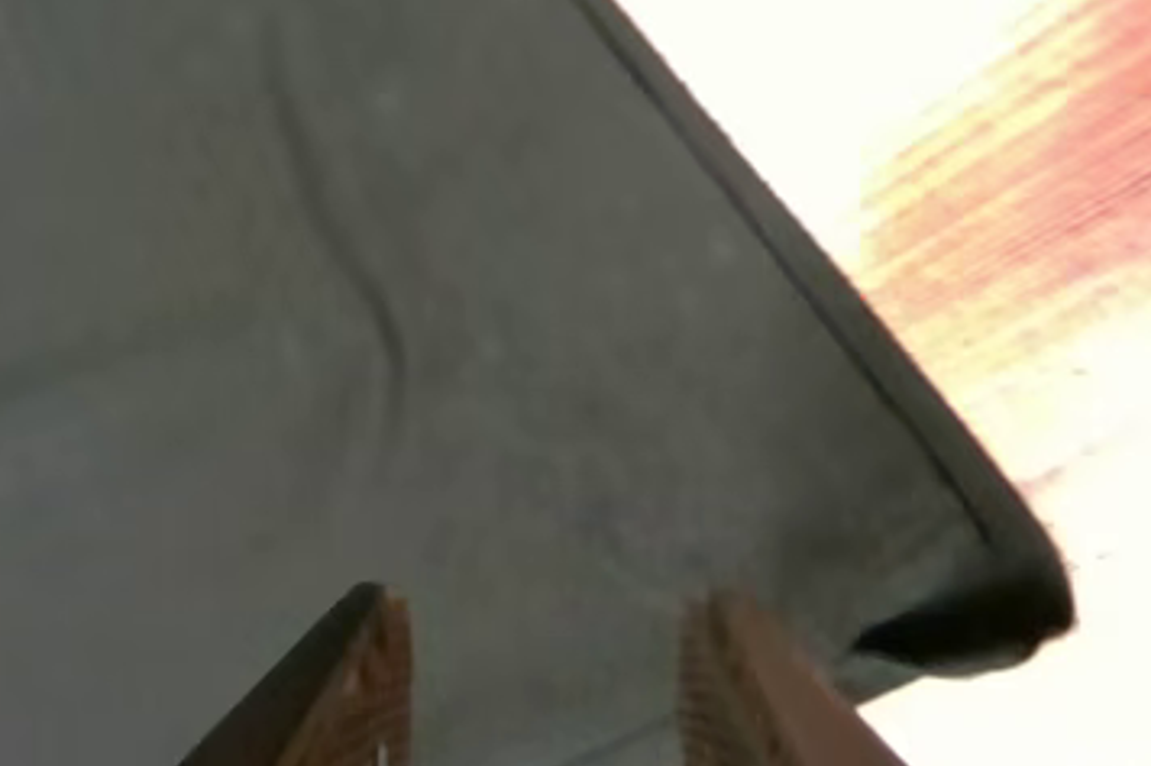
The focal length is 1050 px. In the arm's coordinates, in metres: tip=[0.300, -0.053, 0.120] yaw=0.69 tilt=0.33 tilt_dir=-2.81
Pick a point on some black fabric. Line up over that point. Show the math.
Black fabric: at (156, 260)
Spot straight below the gripper: (741, 243)
Offset right in the picture: about -0.146 m
Offset up in the picture: about -0.020 m
Picture right, in the arm's axes = (cos(yaw), sin(yaw)) = (cos(0.69), sin(0.69)) = (0.771, 0.637)
Picture up, in the arm's axes = (-sin(yaw), cos(yaw)) = (-0.637, 0.771)
Move = offset right * picture right + offset up * picture up = -0.146 * (0.771, 0.637) + (-0.020) * (-0.637, 0.771) = (-0.100, -0.108) m
Goal = tip + move = (0.300, -0.053) + (-0.100, -0.108) = (0.200, -0.161) m
Distance to move = sqrt((-0.100)^2 + (-0.108)^2) = 0.147 m
Lined up already (within 0.02 m)? 0.147 >= 0.02, so no
